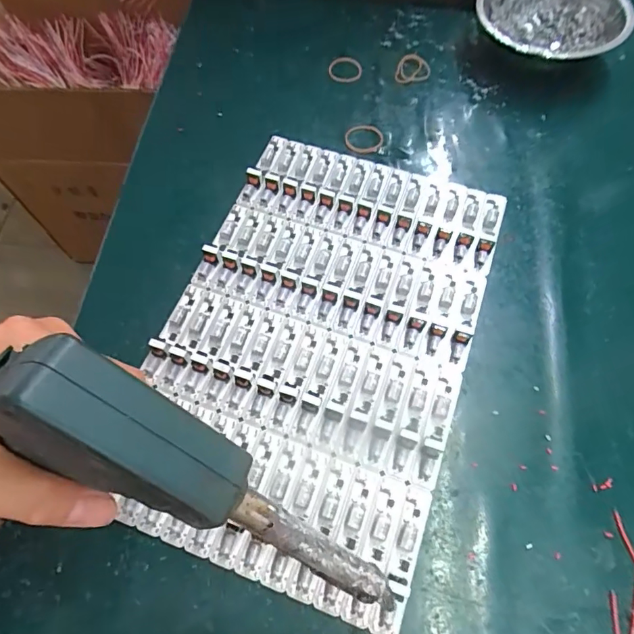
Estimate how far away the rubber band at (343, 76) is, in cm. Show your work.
Opposite edges: (327, 69), (362, 69)
True span ≈ 3.1 cm
Span in pixels = 362 - 327 = 35 px
Focal length ≈ 460 px
Distance = focal length × true span / span in pixels = 460 × 3.1 / 35 = 40.7 cm
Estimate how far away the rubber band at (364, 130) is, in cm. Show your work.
Opposite edges: (344, 139), (383, 139)
True span ≈ 3.3 cm
Span in pixels = 383 - 344 = 39 px
Distance = focal length × true span / span in pixels = 460 × 3.3 / 39 = 38.9 cm
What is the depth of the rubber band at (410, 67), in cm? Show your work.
Opposite edges: (395, 71), (430, 71)
True span ≈ 3.2 cm
Span in pixels = 430 - 395 = 35 px
Distance = focal length × true span / span in pixels = 460 × 3.2 / 35 = 42.1 cm
